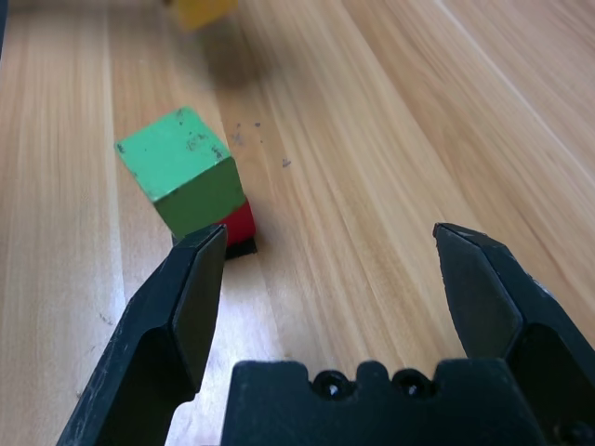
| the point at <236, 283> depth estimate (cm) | 20.8 |
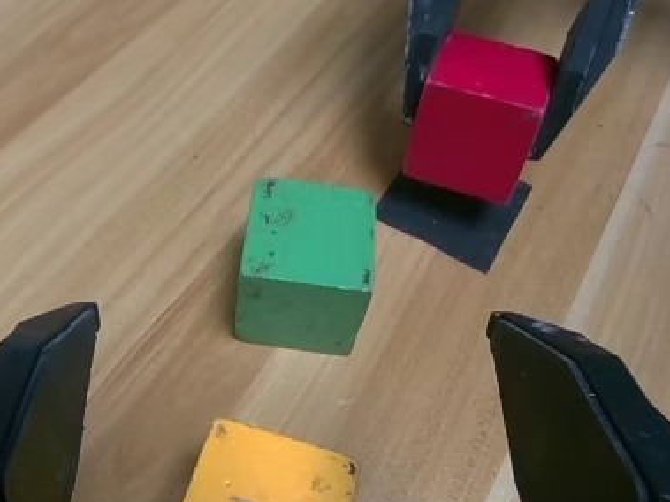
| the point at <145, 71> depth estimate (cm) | 30.5 |
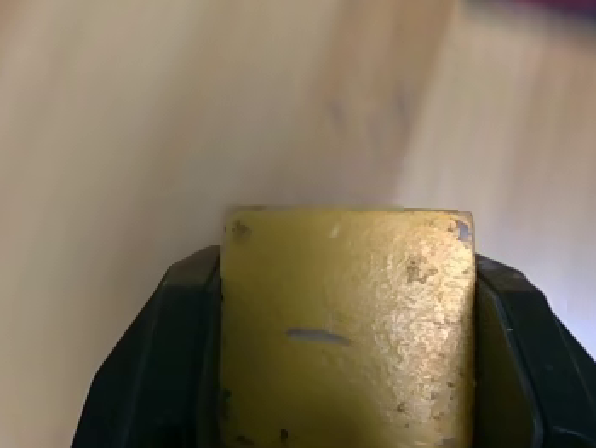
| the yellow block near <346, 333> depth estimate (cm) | 10.7 |
